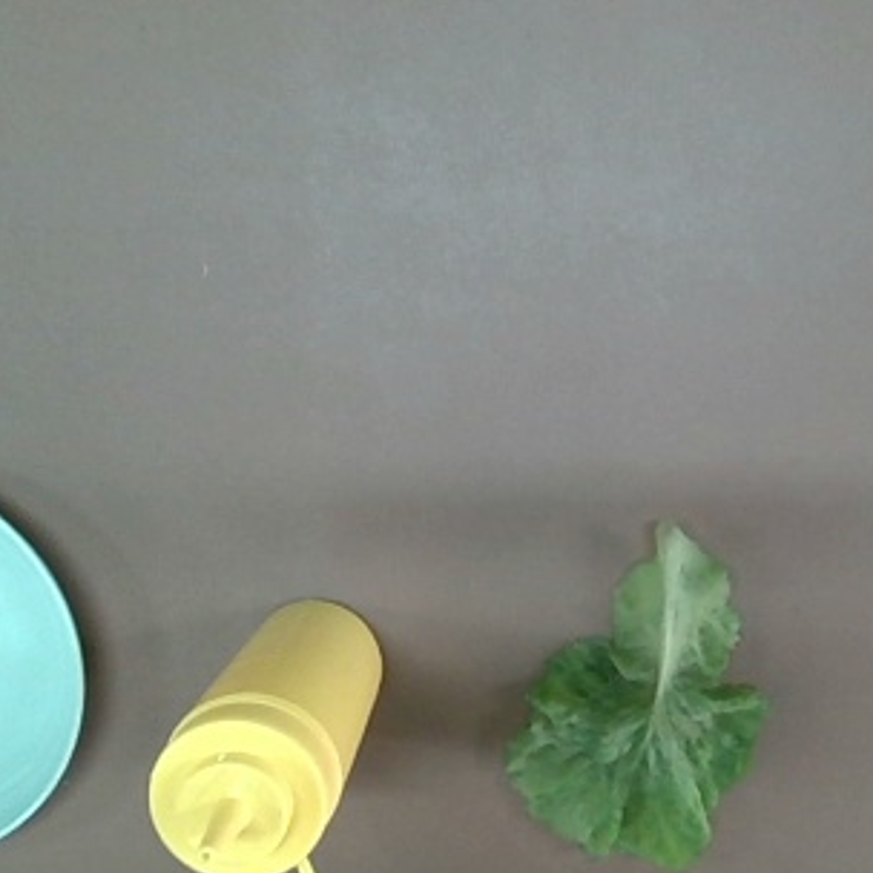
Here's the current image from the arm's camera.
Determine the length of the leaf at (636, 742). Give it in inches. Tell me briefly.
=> It's 6.0 in long.
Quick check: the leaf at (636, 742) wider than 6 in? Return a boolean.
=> false
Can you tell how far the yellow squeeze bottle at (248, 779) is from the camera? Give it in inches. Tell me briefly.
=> Somewhere near 14.8 in.
